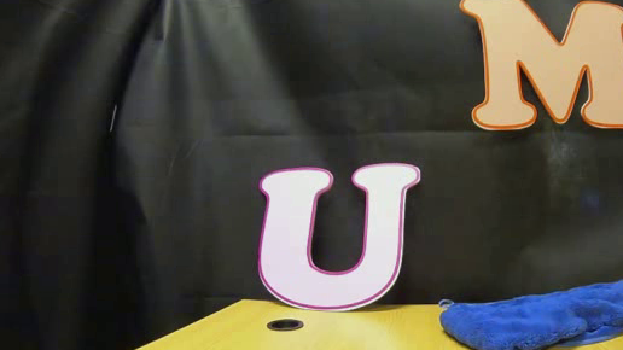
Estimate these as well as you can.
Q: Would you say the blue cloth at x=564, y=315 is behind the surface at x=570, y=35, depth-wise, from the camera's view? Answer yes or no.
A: no
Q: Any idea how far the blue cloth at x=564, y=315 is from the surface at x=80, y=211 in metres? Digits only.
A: 0.745
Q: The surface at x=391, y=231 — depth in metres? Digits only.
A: 0.646
